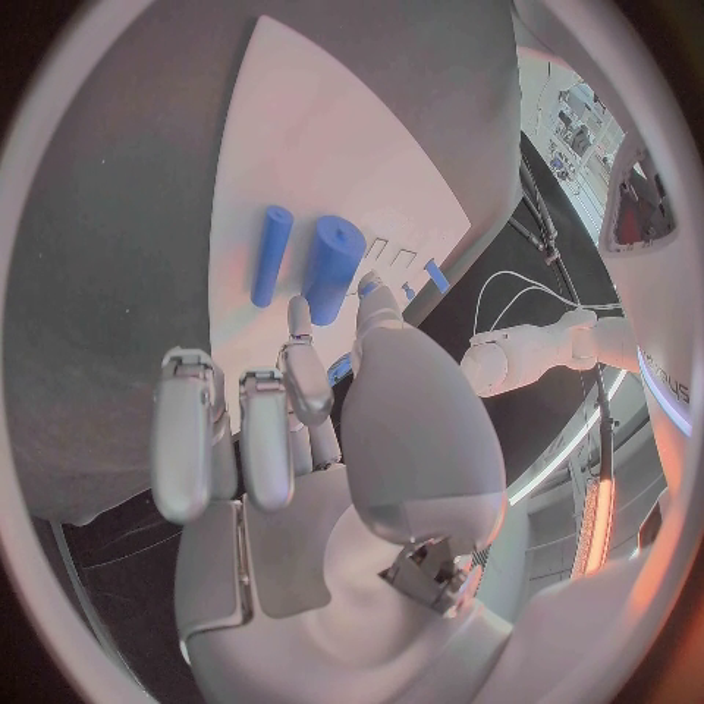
Compared to the surface at <323, 283>, how much farther from the lens is the surface at <283, 304>? Tell me briefly.
by 1.4 inches
how much deeper in the frame is the surface at <448, 223> than the surface at <244, 242>
Tell me briefly.
Looks like 5.4 inches.
Estimate how far from the lens the surface at <417, 181> is. Tell me briefly.
Depth: 5.4 inches.
What's nearer the camera in this picture, the surface at <201, 207> or the surface at <396, 255>? Tell me briefly.
The surface at <201, 207> sits closer.
how far away is the surface at <396, 255> from the surface at <323, 283>
Tell me briefly.
Around 3.9 inches, point to point.
Estimate the distance that separates the surface at <201, 207> and the surface at <448, 223>. Tell me briefly.
It comes to 11.0 inches.
